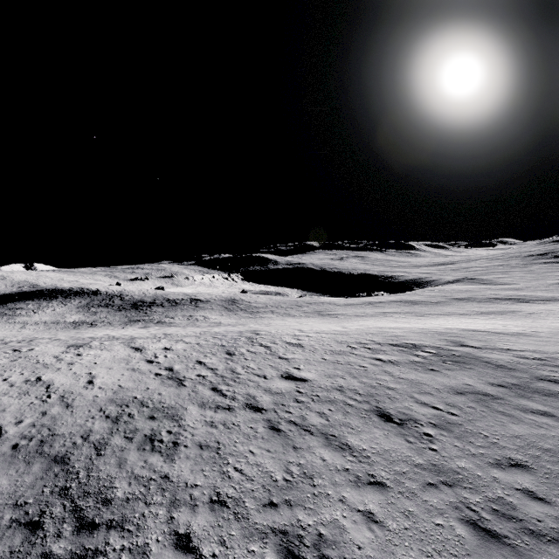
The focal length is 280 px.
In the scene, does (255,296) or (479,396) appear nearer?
(479,396)

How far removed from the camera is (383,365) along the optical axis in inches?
591

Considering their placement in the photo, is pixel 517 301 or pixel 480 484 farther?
pixel 517 301

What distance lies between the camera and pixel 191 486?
24.1ft

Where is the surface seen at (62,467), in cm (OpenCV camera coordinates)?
(-628, 545, 809)

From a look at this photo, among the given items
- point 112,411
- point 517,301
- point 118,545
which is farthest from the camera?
point 517,301

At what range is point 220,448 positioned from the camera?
28.8 ft

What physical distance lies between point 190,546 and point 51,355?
58.0 feet

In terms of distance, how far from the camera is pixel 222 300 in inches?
2603

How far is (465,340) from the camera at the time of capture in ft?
64.4

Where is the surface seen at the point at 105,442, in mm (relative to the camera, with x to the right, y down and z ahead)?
(-5689, 5318, 9125)

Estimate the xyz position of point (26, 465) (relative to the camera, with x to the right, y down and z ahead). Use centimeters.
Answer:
(-741, 544, 819)

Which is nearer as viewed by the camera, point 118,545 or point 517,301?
point 118,545

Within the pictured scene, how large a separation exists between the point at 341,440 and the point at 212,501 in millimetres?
4214

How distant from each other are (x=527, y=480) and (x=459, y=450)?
154 centimetres

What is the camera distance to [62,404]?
1132cm

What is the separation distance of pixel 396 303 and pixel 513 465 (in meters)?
50.3

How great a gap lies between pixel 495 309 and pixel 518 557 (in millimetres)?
46739

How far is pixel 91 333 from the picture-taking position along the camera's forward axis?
120ft

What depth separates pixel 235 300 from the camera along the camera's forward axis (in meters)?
66.2

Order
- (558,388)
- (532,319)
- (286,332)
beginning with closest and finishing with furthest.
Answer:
(558,388) < (286,332) < (532,319)

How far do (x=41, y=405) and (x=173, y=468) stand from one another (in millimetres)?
7334

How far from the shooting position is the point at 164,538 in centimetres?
604
